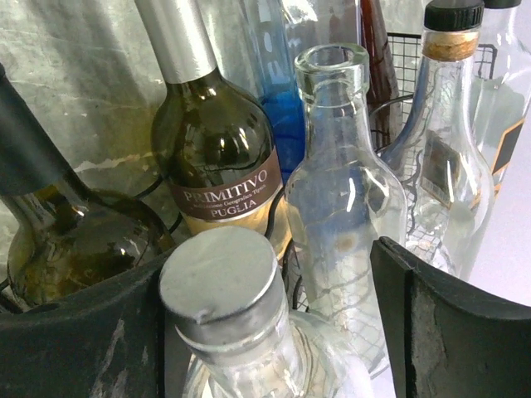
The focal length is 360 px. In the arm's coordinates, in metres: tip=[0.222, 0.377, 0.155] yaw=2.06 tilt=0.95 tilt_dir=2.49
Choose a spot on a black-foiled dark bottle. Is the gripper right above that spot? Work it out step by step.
Black-foiled dark bottle: pixel (38, 183)
Spot straight below the gripper: (117, 155)
Gap right in the picture: about -0.057 m
Gap up in the picture: about 0.022 m (as if seen from straight overhead; perspective puts the point's pixel below the landing spot)
Picture right, in the arm's axes = (cos(yaw), sin(yaw)) = (cos(2.06), sin(2.06)) = (-0.470, 0.883)
Picture up, in the arm's axes = (-sin(yaw), cos(yaw)) = (-0.883, -0.470)
Move = gap right * picture right + gap up * picture up = -0.057 * (-0.470, 0.883) + 0.022 * (-0.883, -0.470) = (0.007, -0.061) m
Target = tip + move = (0.222, 0.377) + (0.007, -0.061) = (0.229, 0.316) m
Distance to move = sqrt(0.007^2 + (-0.061)^2) = 0.061 m
Lined up (within 0.02 m)? 0.061 >= 0.02, so no
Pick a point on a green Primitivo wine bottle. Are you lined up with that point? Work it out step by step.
Green Primitivo wine bottle: pixel (213, 158)
Spot straight below the gripper: (117, 155)
Gap right in the picture: about 0.020 m
Gap up in the picture: about 0.011 m
Picture right, in the arm's axes = (cos(yaw), sin(yaw)) = (cos(2.06), sin(2.06)) = (-0.470, 0.883)
Picture up, in the arm's axes = (-sin(yaw), cos(yaw)) = (-0.883, -0.470)
Move = gap right * picture right + gap up * picture up = 0.020 * (-0.470, 0.883) + 0.011 * (-0.883, -0.470) = (-0.019, 0.012) m
Target = tip + move = (0.222, 0.377) + (-0.019, 0.012) = (0.203, 0.389) m
Distance to move = sqrt((-0.019)^2 + 0.012^2) = 0.022 m
Lined up (within 0.02 m)? 0.022 >= 0.02, so no
